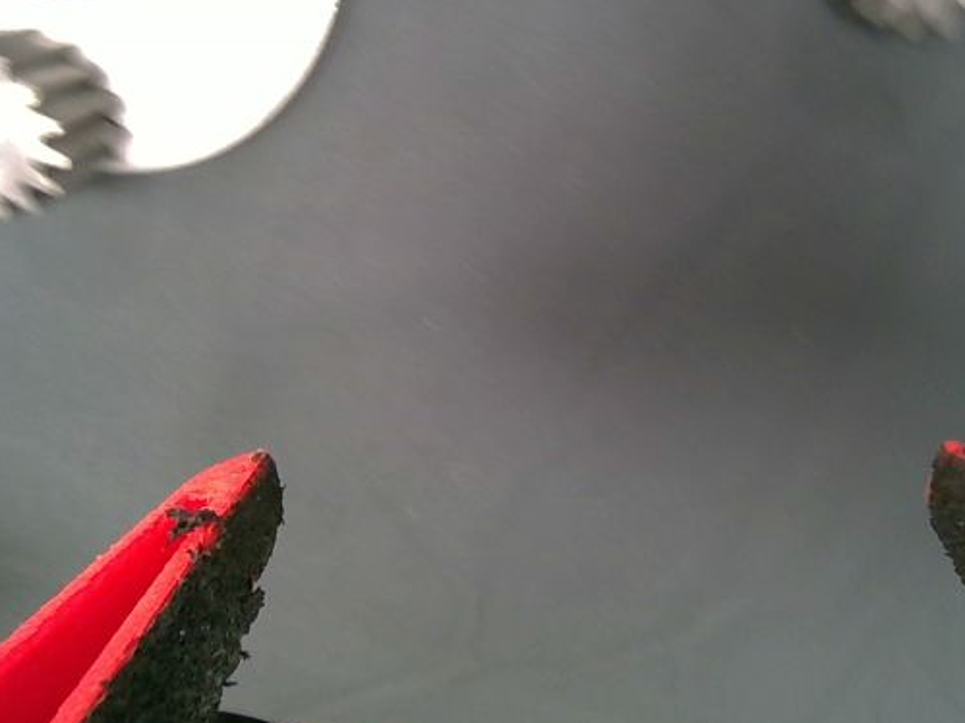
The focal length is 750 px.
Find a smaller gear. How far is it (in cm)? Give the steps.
Location: (18, 116)
Edges: (21, 31), (21, 209)
Size in pixels = 209 − 31 = 178 px
Physical size ≈ 4.3 cm
Distance = focal length × physical size ÷ size in pixels = 750 × 4.3 ÷ 178 = 18.1 cm
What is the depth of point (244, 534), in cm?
8.6
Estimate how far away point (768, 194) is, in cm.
20.7
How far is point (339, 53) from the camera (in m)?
0.193
